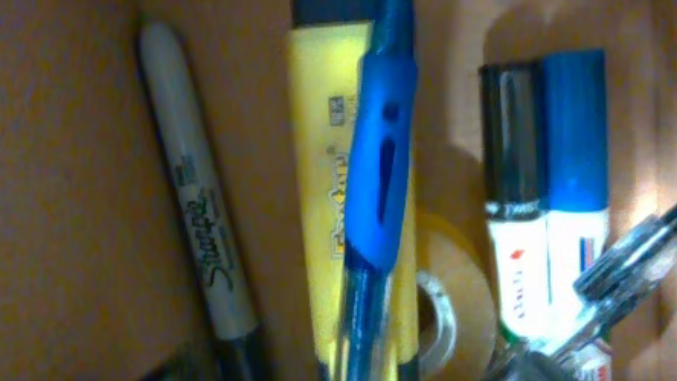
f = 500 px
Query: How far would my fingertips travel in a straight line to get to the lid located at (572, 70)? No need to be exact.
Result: 8 centimetres
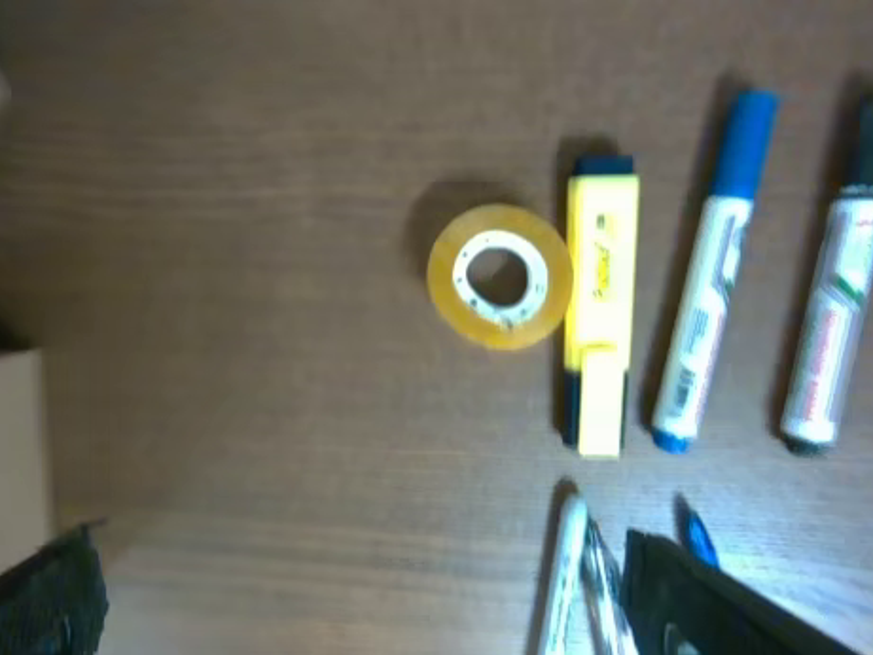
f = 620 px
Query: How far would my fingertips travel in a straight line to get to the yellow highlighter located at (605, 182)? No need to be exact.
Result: 19 centimetres
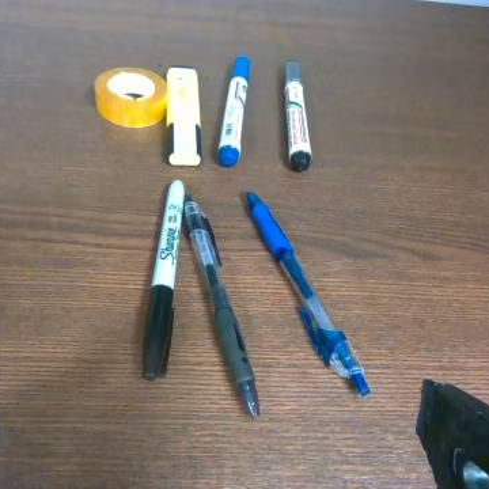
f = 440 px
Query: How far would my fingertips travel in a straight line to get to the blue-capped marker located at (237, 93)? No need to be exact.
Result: 30 centimetres
